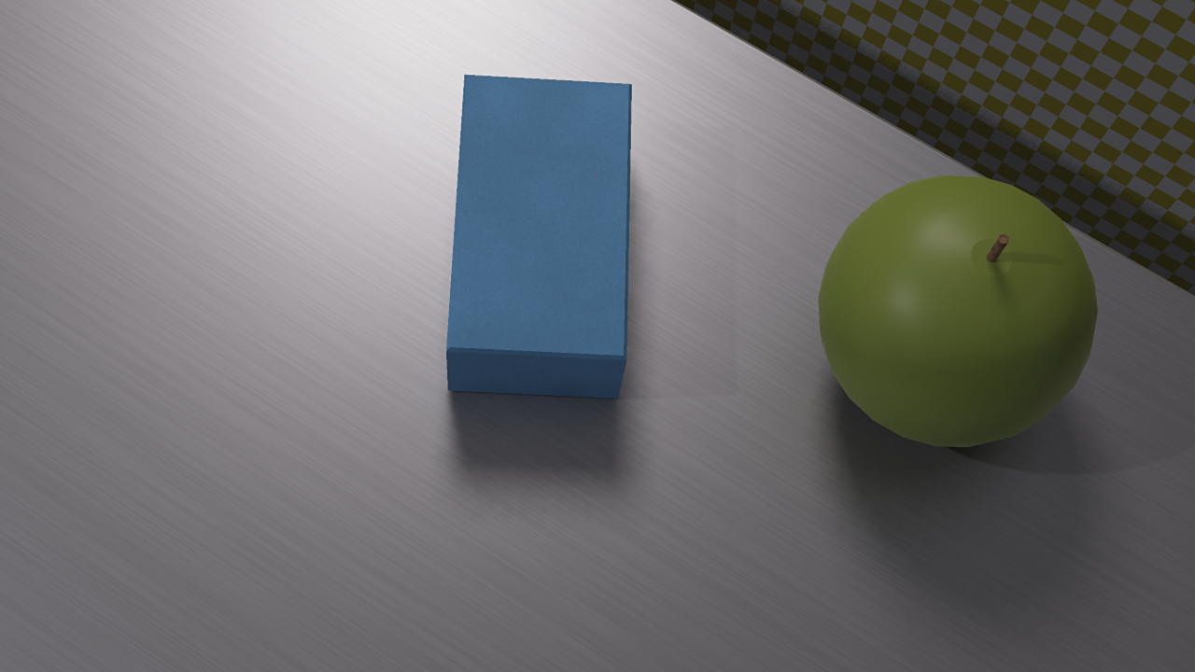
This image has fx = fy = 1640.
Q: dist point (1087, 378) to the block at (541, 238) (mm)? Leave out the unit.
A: 156
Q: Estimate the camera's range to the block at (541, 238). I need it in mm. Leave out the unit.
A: 423
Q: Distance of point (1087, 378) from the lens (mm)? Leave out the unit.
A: 451
